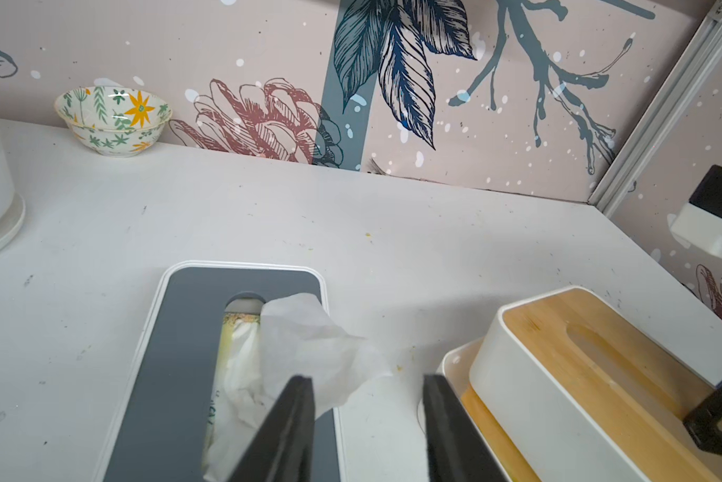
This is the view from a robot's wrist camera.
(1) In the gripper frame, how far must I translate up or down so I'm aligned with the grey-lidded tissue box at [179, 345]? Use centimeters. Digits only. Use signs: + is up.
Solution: -9.7
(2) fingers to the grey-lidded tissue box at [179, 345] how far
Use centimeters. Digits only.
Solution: 18.4
